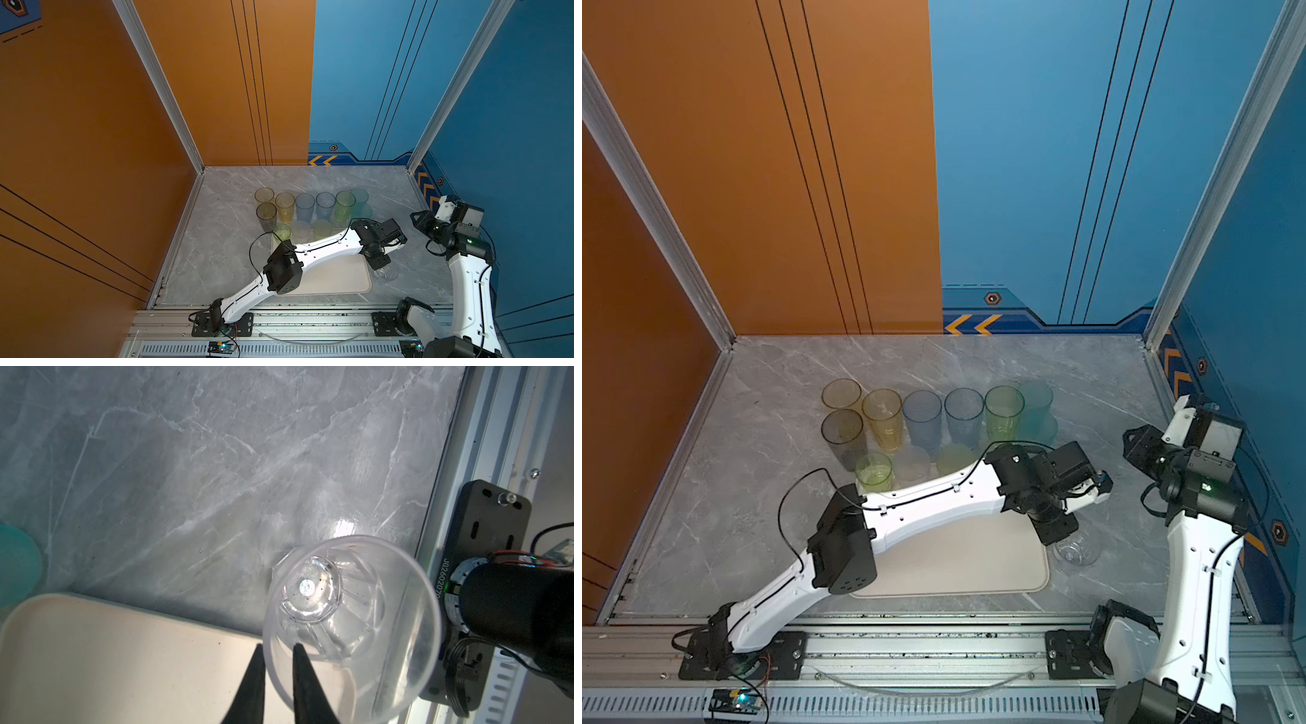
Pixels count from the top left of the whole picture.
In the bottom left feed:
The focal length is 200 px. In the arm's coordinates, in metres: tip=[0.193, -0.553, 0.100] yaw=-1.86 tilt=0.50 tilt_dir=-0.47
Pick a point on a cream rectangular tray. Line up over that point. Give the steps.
Cream rectangular tray: pixel (124, 660)
Going straight down, the gripper lands at: (268, 606)
Offset right in the picture ≈ -0.114 m
Offset up in the picture ≈ -0.036 m
Picture right, in the arm's axes = (cos(yaw), sin(yaw)) = (cos(-1.86), sin(-1.86)) = (-0.285, -0.958)
Picture up, in the arm's axes = (-sin(yaw), cos(yaw)) = (0.958, -0.285)
Move = offset right × picture right + offset up × picture up = -0.114 × (-0.285, -0.958) + (-0.036) × (0.958, -0.285) = (-0.002, 0.119) m
Goal = tip + move = (0.193, -0.553) + (-0.002, 0.119) = (0.191, -0.434) m
Length of the move = √((-0.002)² + 0.119²) = 0.119 m
Lined up to begin with (within 0.02 m)? 0.119 ≥ 0.02, so no
